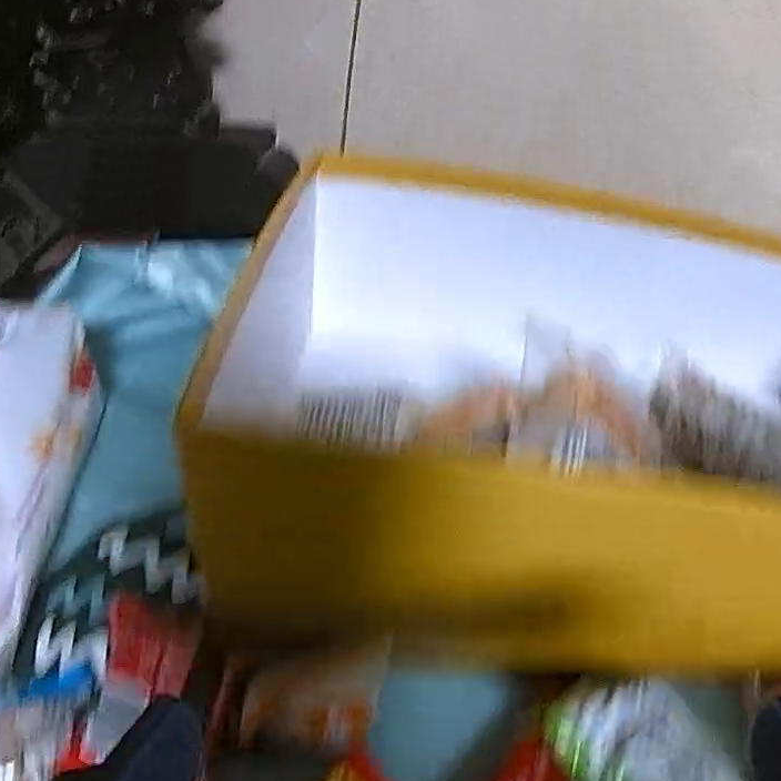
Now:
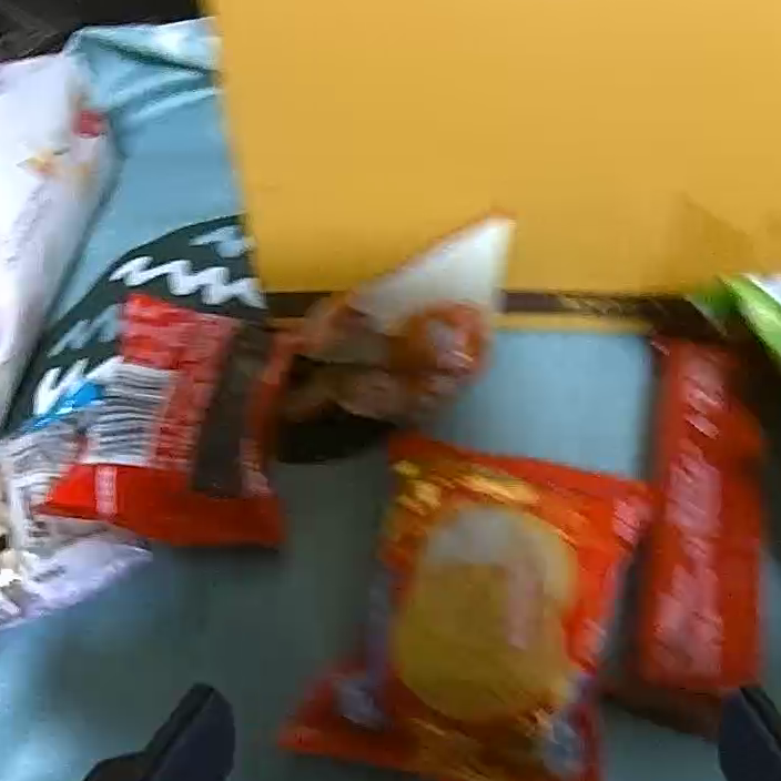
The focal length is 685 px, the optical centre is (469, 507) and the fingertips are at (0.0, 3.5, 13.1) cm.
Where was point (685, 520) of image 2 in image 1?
out of view
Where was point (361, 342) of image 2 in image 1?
[283, 721]
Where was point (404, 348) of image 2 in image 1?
[312, 726]
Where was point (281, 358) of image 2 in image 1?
[227, 689]
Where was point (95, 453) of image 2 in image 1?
[92, 745]
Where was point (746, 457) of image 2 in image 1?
out of view
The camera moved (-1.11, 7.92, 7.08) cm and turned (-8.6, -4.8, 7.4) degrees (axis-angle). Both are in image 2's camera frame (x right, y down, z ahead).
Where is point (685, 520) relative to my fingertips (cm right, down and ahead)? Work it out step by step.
Match in image 1: out of view, so can't triangulate
Estimated depth ≈ 15.3 cm
Right of the camera ≈ 5.0 cm
Down from the camera ≈ 0.3 cm
From the fingertips = (right, down, depth) - fingertips = (5.0, 0.3, 15.3) - (0.0, 3.5, 13.1) = (5.0, -3.2, 2.2) cm
Between the fingers? no
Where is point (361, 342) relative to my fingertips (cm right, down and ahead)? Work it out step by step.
Match in image 1: (283, 721)
Lens distortion: too large to triangulate
Estimated depth ≈ 15.3 cm
Right of the camera = (x - centre x) * depth / focal length = (361 - 469) * 15.3 / 685 = -2.4 cm
Down from the camera = (y - centre y) * depth / focal length = (342 - 507) * 15.3 / 685 = -3.7 cm
From the fingertips = (right, down, depth) - fingertips = (-2.4, -3.7, 15.3) - (0.0, 3.5, 13.1) = (-2.4, -7.2, 2.2) cm
Between the fingers? no
